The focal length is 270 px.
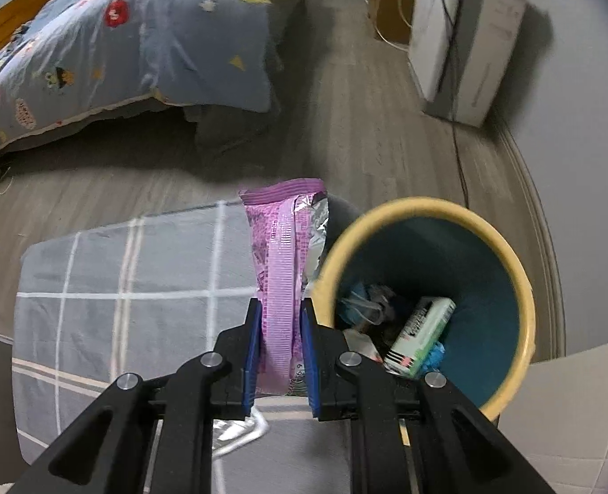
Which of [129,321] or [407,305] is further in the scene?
[407,305]

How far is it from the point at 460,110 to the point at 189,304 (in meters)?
0.93

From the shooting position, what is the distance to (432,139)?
2.338 feet

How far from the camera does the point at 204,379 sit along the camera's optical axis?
6.8cm

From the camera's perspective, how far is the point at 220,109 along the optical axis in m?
0.58

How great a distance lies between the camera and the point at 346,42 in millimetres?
1027

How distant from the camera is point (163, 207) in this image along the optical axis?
2.030 feet

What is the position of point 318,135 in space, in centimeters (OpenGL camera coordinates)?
(4.3, 30.7, -71.3)

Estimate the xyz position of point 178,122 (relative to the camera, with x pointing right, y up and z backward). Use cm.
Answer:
(-40.6, 41.2, -76.7)

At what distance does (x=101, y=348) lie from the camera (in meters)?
0.25

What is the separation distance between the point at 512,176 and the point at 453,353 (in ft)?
2.02

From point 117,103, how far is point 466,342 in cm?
91.7

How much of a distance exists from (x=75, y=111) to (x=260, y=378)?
921mm

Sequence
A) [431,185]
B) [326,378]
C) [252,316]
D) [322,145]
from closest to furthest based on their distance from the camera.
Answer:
[326,378] → [252,316] → [431,185] → [322,145]

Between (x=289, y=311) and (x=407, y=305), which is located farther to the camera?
(x=407, y=305)

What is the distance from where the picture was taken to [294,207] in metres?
0.11

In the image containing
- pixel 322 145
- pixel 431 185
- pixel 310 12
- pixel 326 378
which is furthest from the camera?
pixel 310 12

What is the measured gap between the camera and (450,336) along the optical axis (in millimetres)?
395

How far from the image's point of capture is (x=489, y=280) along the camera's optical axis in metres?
0.30

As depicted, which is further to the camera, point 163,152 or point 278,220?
point 163,152

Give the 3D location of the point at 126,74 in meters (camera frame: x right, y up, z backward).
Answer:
(-0.411, 0.411, -0.451)

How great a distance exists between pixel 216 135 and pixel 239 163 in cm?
10.0

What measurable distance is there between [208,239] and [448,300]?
0.35m
